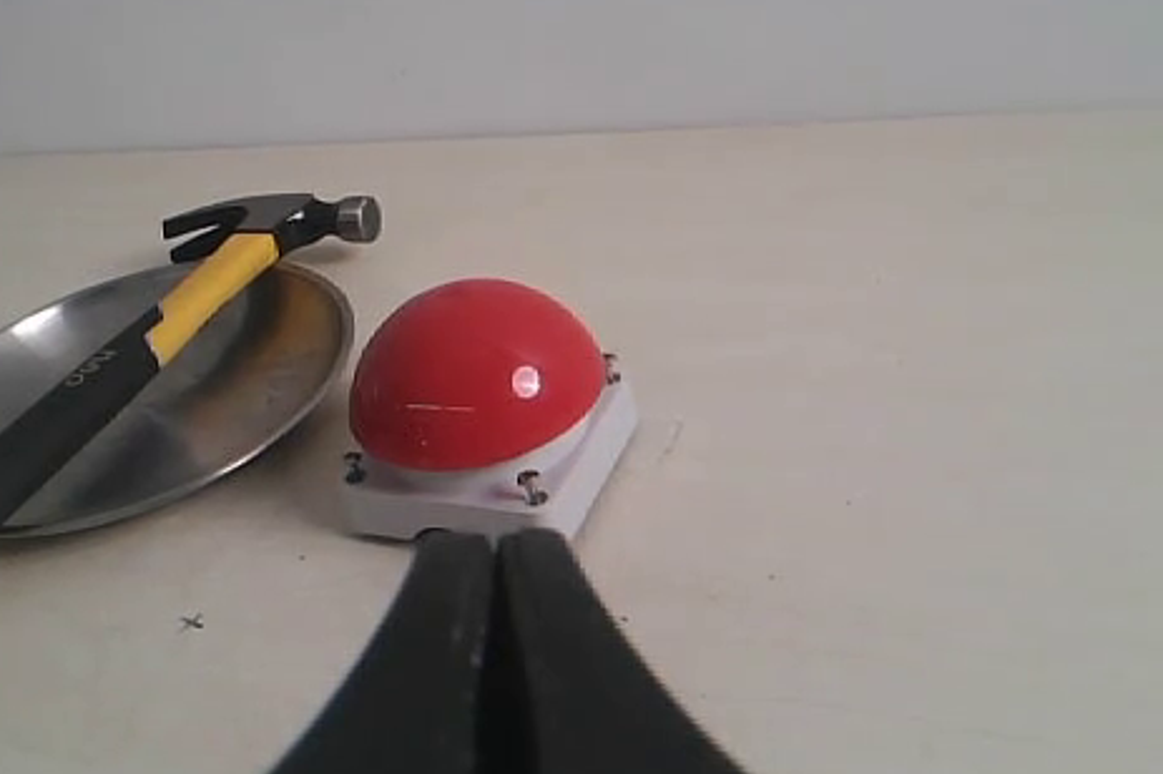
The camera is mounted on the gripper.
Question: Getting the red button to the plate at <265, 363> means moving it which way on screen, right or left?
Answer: Left.

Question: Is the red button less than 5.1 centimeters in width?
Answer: No.

